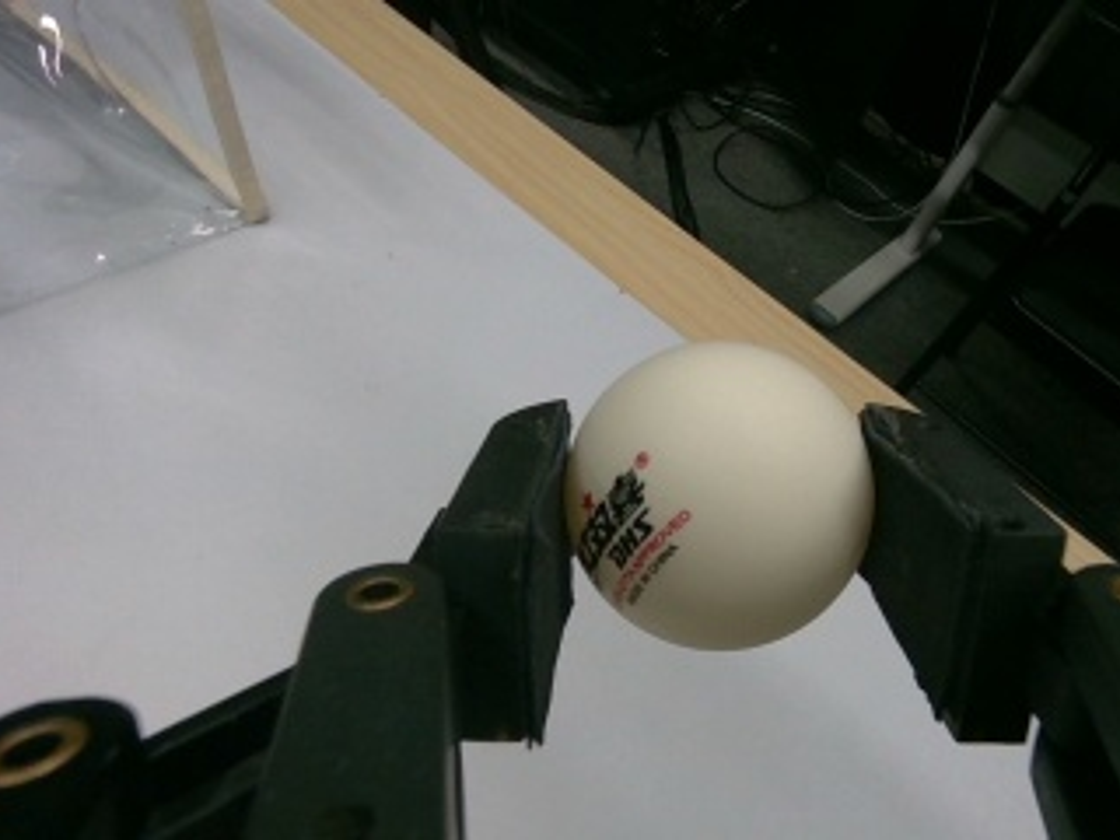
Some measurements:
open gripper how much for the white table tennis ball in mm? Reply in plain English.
The estimated width of the white table tennis ball is 36 millimeters.

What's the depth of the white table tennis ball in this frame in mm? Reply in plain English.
The distance from the camera to the white table tennis ball comes out to 84 millimeters.

